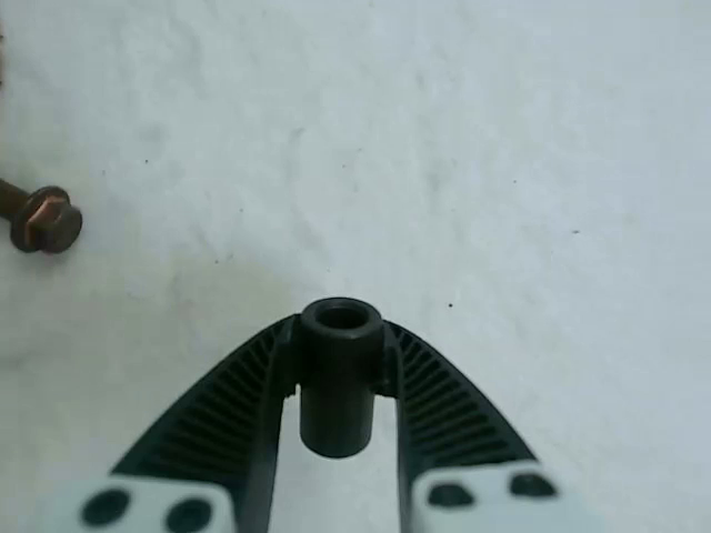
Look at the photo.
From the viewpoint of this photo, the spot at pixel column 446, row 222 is 16.7 cm away.
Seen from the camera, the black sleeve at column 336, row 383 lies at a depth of 11.8 cm.
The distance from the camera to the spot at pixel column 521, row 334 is 17.0 cm.
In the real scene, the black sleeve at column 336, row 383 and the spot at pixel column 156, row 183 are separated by 9.0 cm, point to point.
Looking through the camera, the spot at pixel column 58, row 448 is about 15.2 cm away.
